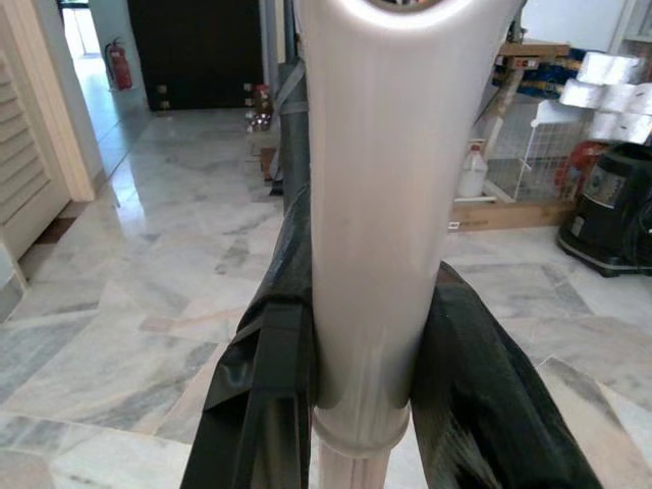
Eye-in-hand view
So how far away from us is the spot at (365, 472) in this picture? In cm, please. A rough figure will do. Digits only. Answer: 10
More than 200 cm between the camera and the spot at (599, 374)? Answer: Nope.
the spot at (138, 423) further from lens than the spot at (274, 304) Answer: Yep.
